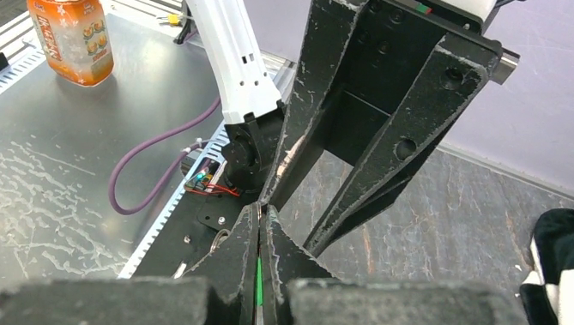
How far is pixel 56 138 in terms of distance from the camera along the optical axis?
53.4 cm

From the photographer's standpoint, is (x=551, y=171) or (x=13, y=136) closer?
(x=13, y=136)

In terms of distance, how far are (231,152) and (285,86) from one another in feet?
0.937

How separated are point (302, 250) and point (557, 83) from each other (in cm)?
70.0

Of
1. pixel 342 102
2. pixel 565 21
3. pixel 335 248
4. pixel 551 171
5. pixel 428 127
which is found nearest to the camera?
pixel 428 127

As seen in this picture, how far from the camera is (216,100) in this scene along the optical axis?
0.633 m

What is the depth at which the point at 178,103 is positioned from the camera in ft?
2.060

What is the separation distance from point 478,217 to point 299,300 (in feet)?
2.167

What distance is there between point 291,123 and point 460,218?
1.714ft

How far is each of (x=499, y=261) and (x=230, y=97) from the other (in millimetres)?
466

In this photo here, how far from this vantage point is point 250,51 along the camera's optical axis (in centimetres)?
42.7

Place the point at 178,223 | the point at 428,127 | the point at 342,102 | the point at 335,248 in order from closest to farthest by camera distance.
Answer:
the point at 428,127, the point at 342,102, the point at 178,223, the point at 335,248

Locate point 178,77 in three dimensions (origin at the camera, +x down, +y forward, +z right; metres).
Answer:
(-0.155, 0.667, -0.199)

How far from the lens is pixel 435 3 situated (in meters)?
0.147

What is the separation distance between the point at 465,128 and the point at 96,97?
67.9 cm

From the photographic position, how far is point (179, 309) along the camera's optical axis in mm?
31

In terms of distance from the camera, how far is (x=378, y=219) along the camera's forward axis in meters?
0.570

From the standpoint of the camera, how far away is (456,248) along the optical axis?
0.568 meters

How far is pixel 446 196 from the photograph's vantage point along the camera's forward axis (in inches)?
24.70

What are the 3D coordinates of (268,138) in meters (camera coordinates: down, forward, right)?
(-0.029, 0.445, -0.023)

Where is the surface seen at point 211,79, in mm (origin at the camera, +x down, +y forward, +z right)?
(-153, 680, -140)

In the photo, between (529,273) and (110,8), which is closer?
(529,273)

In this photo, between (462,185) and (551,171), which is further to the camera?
(551,171)
